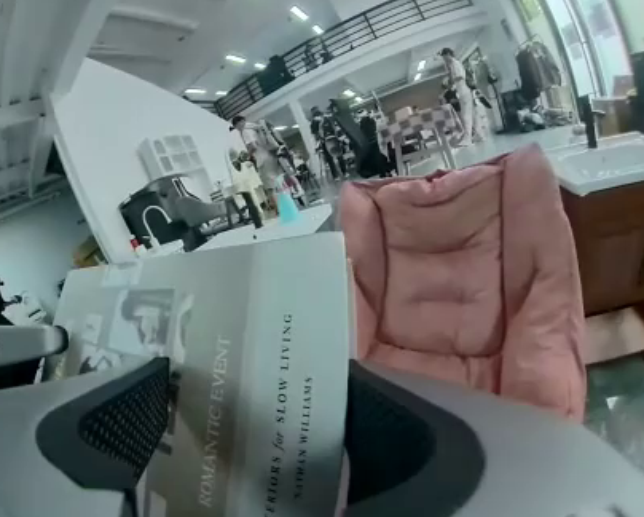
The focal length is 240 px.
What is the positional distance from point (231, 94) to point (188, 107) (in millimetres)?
3193

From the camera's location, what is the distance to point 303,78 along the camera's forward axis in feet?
16.920

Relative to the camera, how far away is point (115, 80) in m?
2.161

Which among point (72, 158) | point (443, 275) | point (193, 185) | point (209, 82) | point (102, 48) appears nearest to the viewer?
point (443, 275)

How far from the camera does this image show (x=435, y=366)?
24.75 inches

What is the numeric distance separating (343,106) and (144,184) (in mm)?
2784

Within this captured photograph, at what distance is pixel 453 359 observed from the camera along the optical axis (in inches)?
24.68

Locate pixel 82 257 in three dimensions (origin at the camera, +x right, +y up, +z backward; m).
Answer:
(-3.052, -0.035, -2.126)

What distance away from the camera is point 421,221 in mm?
706

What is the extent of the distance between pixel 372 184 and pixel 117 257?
2.165m

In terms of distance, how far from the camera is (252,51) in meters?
5.664

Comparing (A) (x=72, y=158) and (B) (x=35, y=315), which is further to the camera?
(B) (x=35, y=315)

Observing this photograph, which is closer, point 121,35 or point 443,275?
point 443,275

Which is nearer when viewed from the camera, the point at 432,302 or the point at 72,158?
the point at 432,302

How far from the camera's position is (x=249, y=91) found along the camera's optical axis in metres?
5.879

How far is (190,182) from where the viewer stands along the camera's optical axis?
2.138 metres

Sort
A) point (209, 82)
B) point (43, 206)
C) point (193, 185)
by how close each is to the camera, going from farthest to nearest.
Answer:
point (209, 82)
point (43, 206)
point (193, 185)

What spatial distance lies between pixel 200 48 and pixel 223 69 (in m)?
1.052

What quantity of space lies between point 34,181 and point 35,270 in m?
1.754

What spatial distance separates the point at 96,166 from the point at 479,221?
8.873 feet

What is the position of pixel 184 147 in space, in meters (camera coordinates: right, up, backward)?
(-2.132, 1.803, -3.179)

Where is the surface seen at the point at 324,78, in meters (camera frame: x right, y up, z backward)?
(0.279, 4.362, -5.143)

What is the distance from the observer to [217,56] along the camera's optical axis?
5.297 meters
